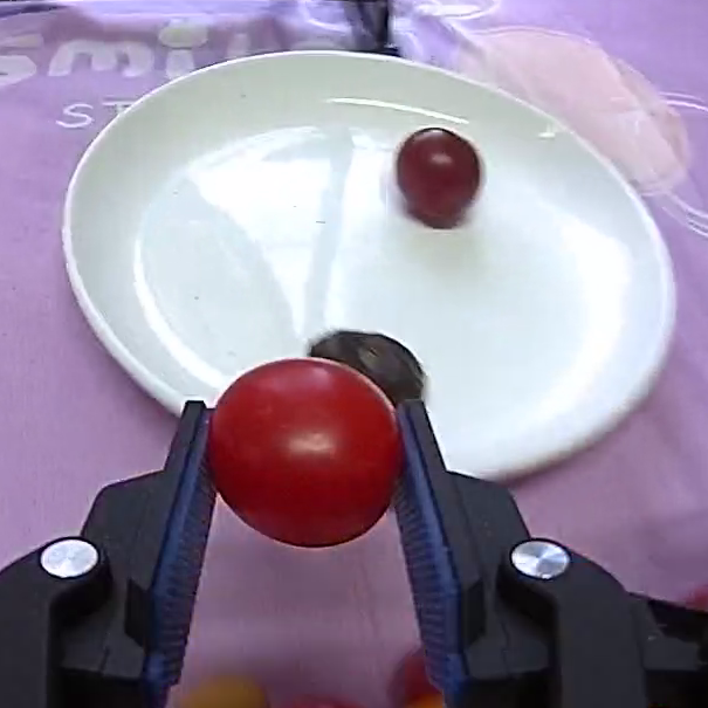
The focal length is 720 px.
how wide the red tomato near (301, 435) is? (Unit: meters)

0.029

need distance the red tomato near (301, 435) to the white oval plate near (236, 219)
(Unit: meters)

0.224

